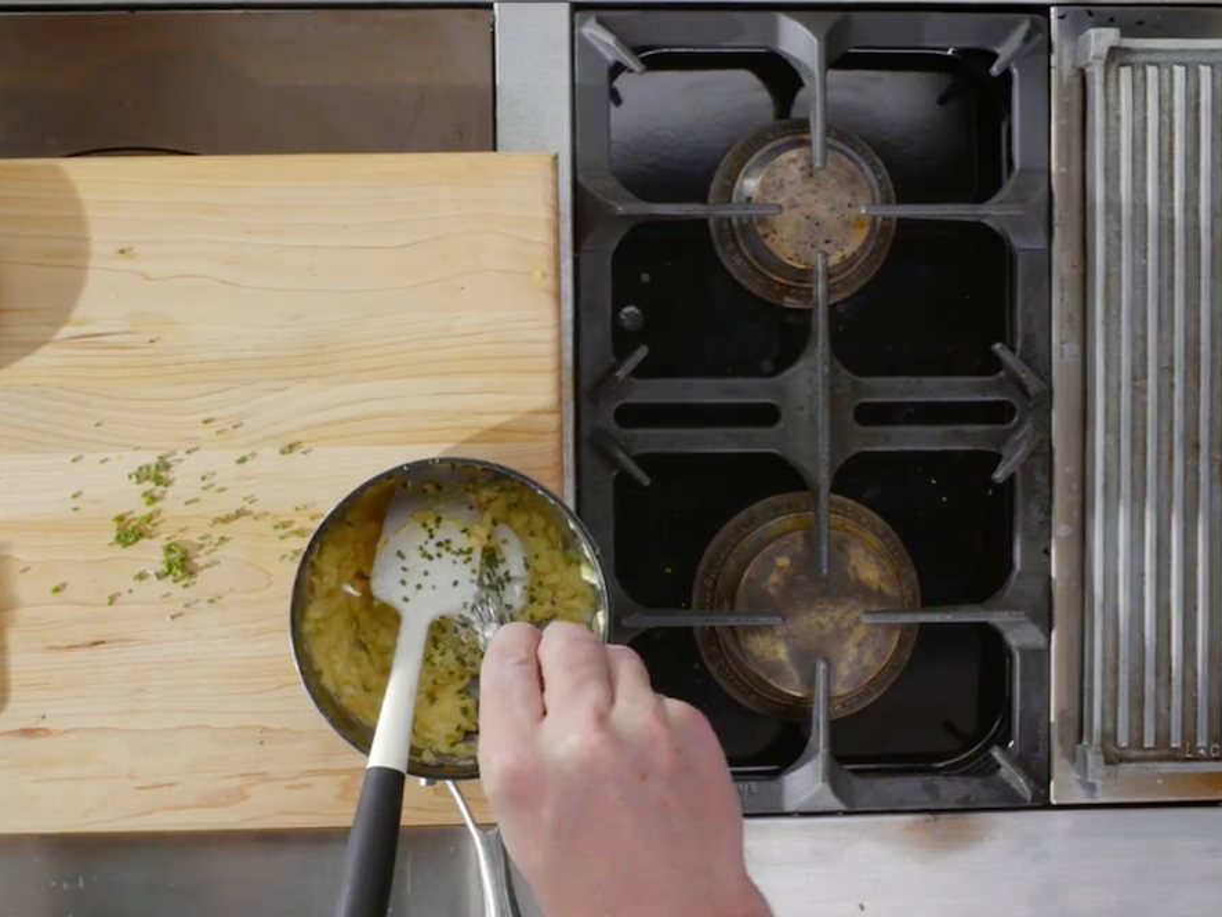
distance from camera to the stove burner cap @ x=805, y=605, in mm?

1069 mm

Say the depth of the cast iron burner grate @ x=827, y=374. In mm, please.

1030 mm

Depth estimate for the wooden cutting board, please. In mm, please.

961 mm

